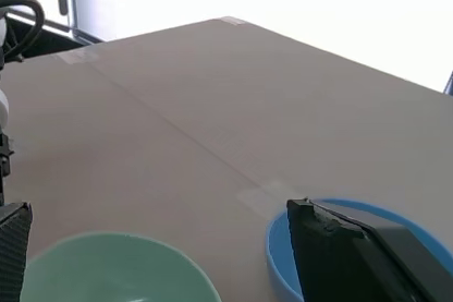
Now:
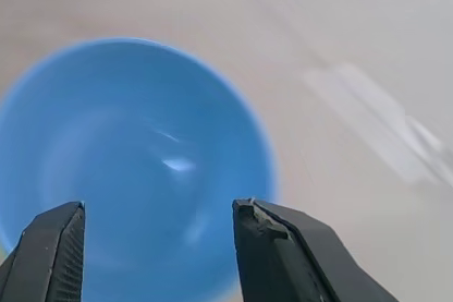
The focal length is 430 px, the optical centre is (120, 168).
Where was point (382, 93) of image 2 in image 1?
hidden
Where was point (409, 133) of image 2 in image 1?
hidden
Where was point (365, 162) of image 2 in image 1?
hidden
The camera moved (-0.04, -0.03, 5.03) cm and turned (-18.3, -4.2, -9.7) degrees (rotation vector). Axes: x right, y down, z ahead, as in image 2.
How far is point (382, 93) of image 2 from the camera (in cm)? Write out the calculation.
In image 1: hidden, so can't triangulate
Depth by eye ~ 35.3 cm
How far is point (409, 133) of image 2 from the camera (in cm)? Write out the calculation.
In image 1: hidden, so can't triangulate
Depth by eye ~ 32.9 cm
